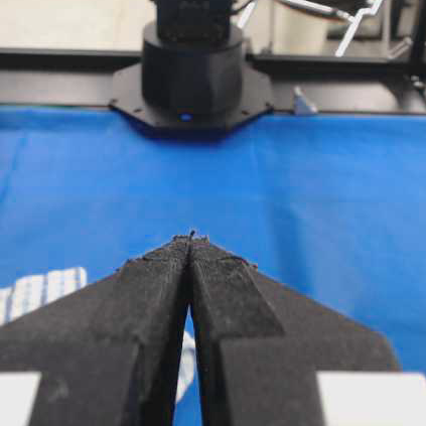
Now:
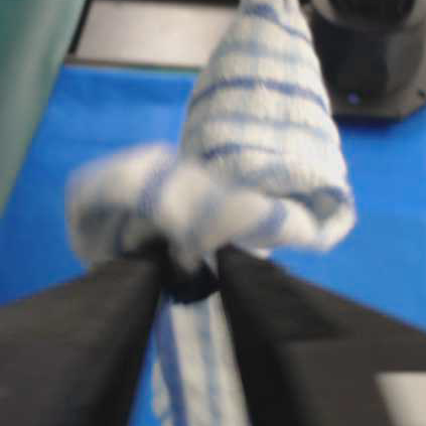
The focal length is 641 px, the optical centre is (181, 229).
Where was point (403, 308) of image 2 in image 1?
[239, 254]
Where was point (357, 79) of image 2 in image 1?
[187, 97]
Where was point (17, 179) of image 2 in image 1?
out of view
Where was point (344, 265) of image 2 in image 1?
[184, 228]
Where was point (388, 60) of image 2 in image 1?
[212, 78]
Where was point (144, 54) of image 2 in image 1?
out of view
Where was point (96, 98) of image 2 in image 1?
out of view
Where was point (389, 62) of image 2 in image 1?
[213, 81]
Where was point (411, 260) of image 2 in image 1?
[244, 222]
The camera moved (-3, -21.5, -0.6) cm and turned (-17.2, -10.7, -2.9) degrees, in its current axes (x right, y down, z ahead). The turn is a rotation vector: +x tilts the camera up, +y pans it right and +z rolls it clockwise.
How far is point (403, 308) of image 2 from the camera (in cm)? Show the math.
Match in image 1: (239, 254)
Lens distortion: small
Without the rotation = (239, 254) rotated by (17.2, 10.7, 2.9) degrees = (372, 61)
Disparity in y = 61 − 308 = -247 px
Pixels from centre = 61 − 229 = -168 px
Depth = (focal length × move down − pixels from centre × move ahead) / disparity = (641 × (-21.5) − (-168) × (-0.6)) / (-247) = (-13781.5 − 100.8) / (-247) = -13882.3 / (-247) = 56.2 cm
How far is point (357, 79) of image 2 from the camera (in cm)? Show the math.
Match in image 1: (187, 97)
Lens distortion: small
Without the rotation = (187, 97) rotated by (17.2, 10.7, 2.9) degrees = (330, -126)
Disparity in y = -126 − 79 = -205 px
Pixels from centre = -126 − 229 = -355 px
Depth = (focal length × move down − pixels from centre × move ahead) / disparity = (641 × (-21.5) − (-355) × (-0.6)) / (-205) = (-13781.5 − 213) / (-205) = -13994.5 / (-205) = 68.3 cm
